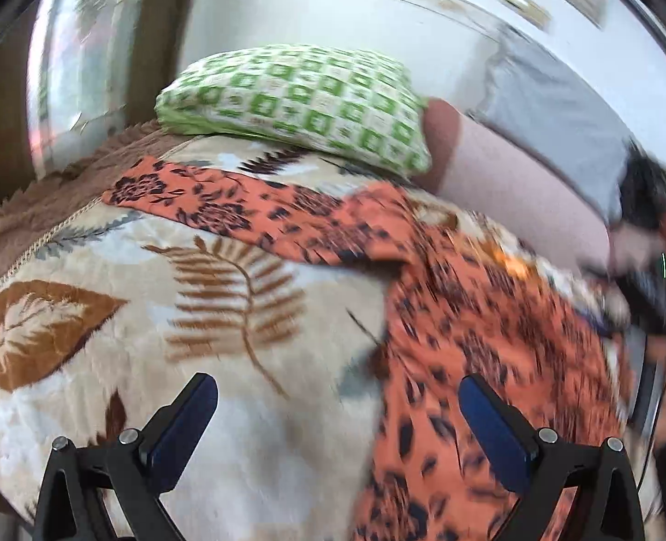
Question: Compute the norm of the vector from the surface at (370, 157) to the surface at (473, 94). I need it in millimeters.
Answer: Around 557 mm

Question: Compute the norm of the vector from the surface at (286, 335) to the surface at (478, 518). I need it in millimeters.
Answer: Around 194 mm

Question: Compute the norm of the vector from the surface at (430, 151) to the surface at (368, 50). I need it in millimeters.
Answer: Around 276 mm

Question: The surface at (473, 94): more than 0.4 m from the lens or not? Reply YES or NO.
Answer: YES

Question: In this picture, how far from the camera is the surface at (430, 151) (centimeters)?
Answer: Around 60.0 cm

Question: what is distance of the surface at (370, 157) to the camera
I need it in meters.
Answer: Around 0.501 m

